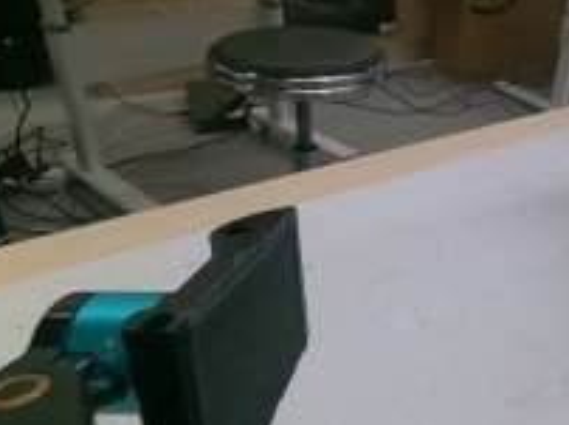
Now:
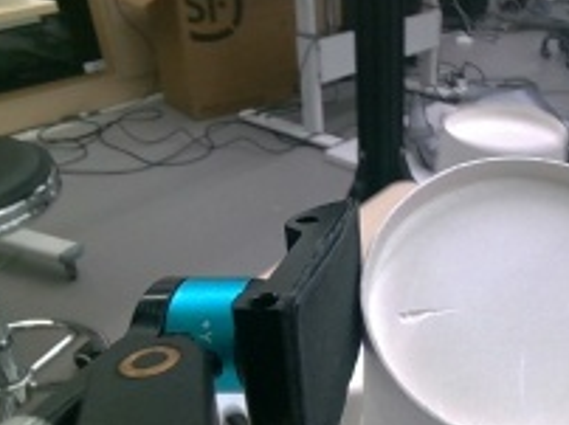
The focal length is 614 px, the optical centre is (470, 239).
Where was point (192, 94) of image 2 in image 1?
[460, 60]
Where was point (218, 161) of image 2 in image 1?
[471, 117]
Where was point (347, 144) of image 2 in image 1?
out of view
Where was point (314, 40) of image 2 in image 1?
out of view
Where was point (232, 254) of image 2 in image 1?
hidden
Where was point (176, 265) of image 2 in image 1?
hidden
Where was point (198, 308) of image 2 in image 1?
on the gripper
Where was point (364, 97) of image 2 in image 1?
out of view
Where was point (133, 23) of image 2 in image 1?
out of view
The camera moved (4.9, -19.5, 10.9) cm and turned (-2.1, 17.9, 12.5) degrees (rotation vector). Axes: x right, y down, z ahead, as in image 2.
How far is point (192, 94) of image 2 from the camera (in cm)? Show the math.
Match in image 1: (460, 60)
Lens distortion: small
Corrected for the turn = (460, 60) rotated by (2.1, -17.9, -12.5) degrees = (215, 51)
Shift in y = 51 - 94 = -43 px
Pixels from centre = 51 - 239 = -188 px
Depth = (focal length * move down - pixels from centre * move ahead) / shift = (614 * (-19.5) - (-188) * 10.9) / (-43) = (-11973 - (-2049.2)) / (-43) = -9923.8 / (-43) = 230.8 cm
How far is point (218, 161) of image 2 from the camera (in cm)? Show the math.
Match in image 1: (471, 117)
Lens distortion: small
Corrected for the turn = (471, 117) rotated by (2.1, -17.9, -12.5) degrees = (242, 110)
Shift in y = 110 - 161 = -51 px
Pixels from centre = 110 - 239 = -129 px
Depth = (focal length * move down - pixels from centre * move ahead) / shift = (614 * (-19.5) - (-129) * 10.9) / (-51) = (-11973 - (-1406.1)) / (-51) = -10566.9 / (-51) = 207.2 cm
